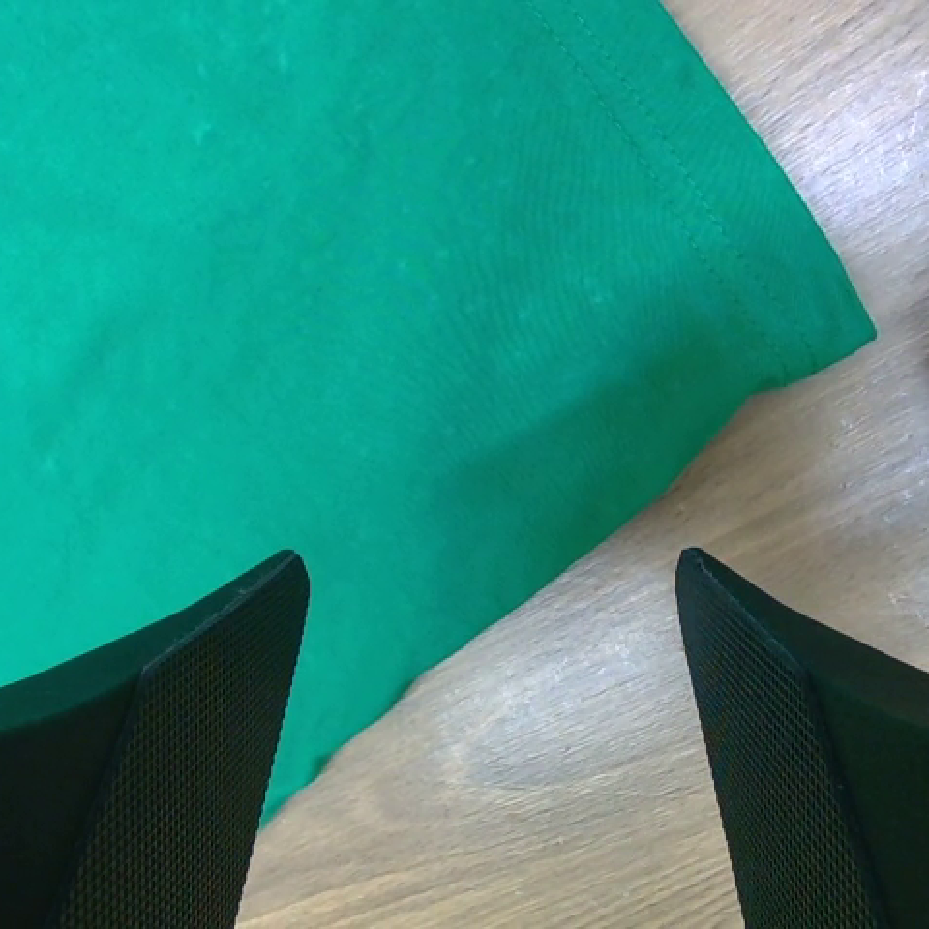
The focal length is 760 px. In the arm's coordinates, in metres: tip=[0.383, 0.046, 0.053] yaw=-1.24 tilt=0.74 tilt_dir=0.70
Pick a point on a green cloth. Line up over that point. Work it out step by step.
Green cloth: at (386, 289)
Where the gripper would land: (542, 521)
Offset right in the picture ≈ -0.039 m
Offset up in the picture ≈ 0.056 m
Picture right, in the arm's axes = (cos(yaw), sin(yaw)) = (cos(-1.24), sin(-1.24)) = (0.325, -0.946)
Picture up, in the arm's axes = (-sin(yaw), cos(yaw)) = (0.946, 0.325)
Move = offset right × picture right + offset up × picture up = -0.039 × (0.325, -0.946) + 0.056 × (0.946, 0.325) = (0.040, 0.055) m
Goal = tip + move = (0.383, 0.046) + (0.040, 0.055) = (0.423, 0.101) m
Length of the move = √(0.040² + 0.055²) = 0.068 m
Lined up to begin with (within 0.02 m)? 0.068 ≥ 0.02, so no
